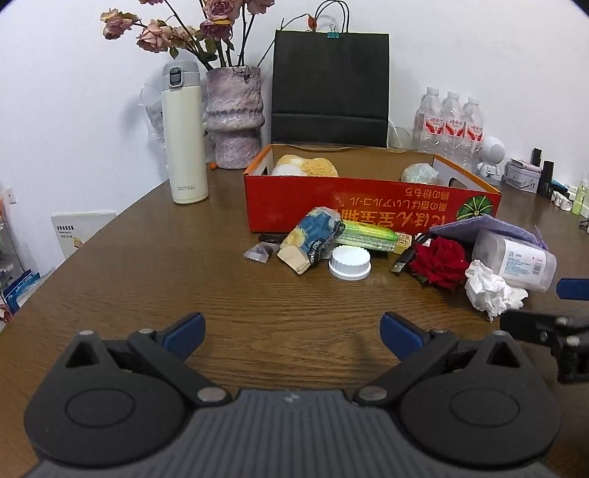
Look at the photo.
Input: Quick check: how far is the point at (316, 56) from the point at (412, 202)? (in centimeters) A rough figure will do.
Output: 41 cm
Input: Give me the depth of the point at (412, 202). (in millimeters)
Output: 293 mm
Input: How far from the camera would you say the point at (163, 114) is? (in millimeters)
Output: 348 mm
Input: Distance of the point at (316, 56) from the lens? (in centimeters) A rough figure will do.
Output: 48 cm
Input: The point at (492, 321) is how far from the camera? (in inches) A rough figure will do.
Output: 7 in
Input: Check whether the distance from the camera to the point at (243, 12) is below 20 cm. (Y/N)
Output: N
